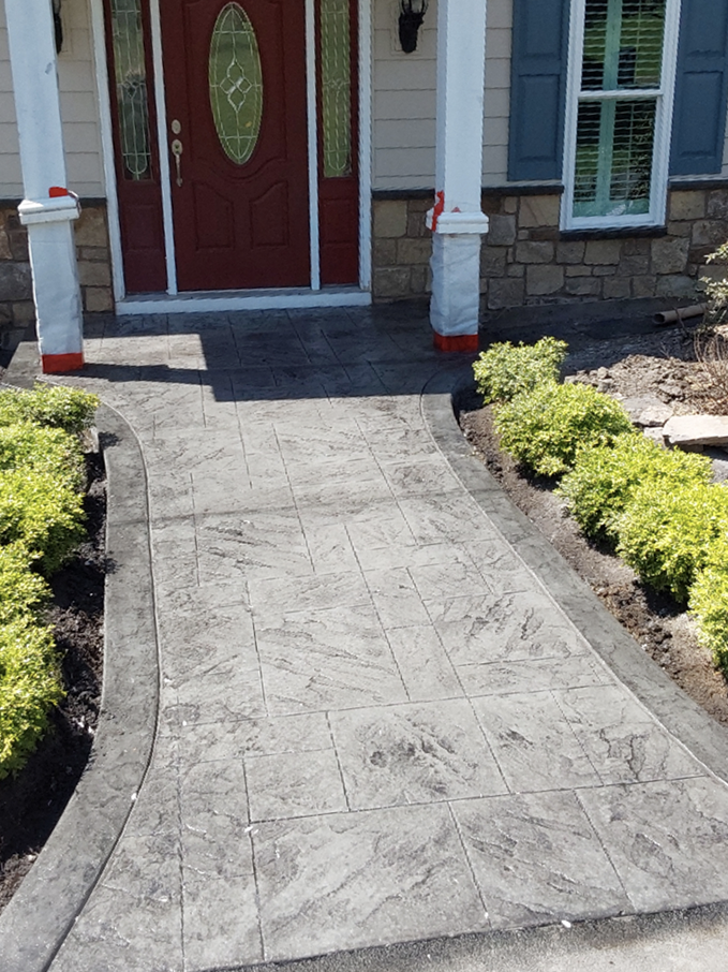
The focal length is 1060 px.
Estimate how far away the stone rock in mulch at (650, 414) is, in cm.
569.3
